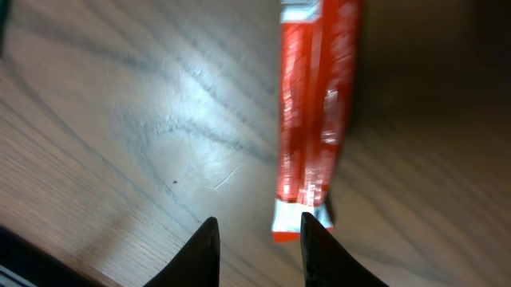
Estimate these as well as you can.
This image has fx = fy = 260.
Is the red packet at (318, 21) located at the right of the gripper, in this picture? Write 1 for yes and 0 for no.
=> 1
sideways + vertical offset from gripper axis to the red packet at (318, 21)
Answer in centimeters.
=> right 2.5, up 7.2
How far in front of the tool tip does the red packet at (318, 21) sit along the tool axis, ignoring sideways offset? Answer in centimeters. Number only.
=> 4.0
